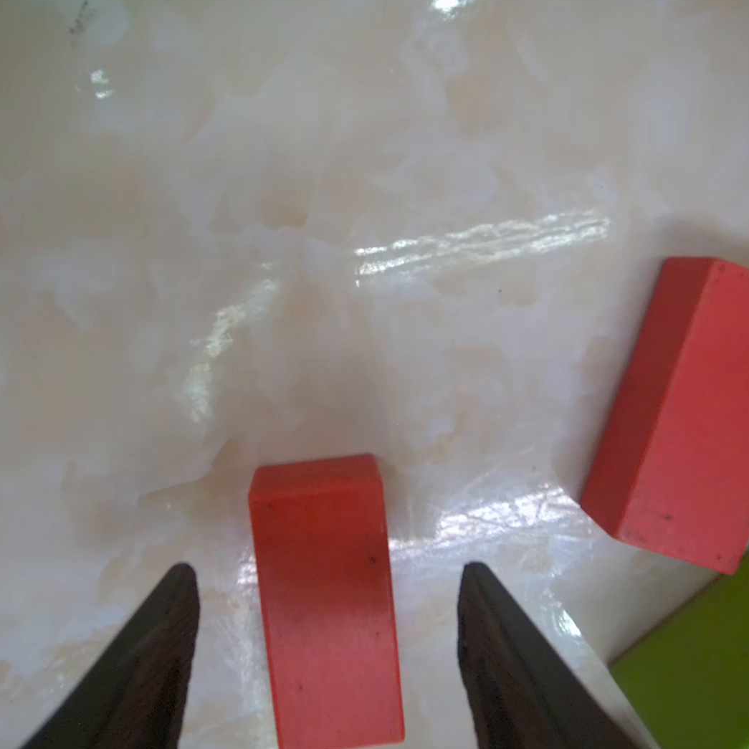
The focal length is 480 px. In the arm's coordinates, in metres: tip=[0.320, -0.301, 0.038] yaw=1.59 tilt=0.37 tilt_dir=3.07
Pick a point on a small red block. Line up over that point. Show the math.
Small red block: pixel (324, 600)
Where the gripper would land: (332, 555)
Gap right in the image ≈ -0.001 m
Gap up in the image ≈ -0.010 m
Image right, in the arm's axes = (cos(yaw), sin(yaw)) = (cos(1.59), sin(1.59)) = (-0.019, 1.000)
Image up, in the arm's axes = (-sin(yaw), cos(yaw)) = (-1.000, -0.019)
Move = gap right × image right + gap up × image up = -0.001 × (-0.019, 1.000) + (-0.010) × (-1.000, -0.019) = (0.010, -0.001) m
New position = tip + move = (0.320, -0.301) + (0.010, -0.001) = (0.330, -0.302) m
Distance to move = √(0.010² + (-0.001)²) = 0.010 m
Lined up already (within 0.02 m)? 0.010 < 0.02, so yes
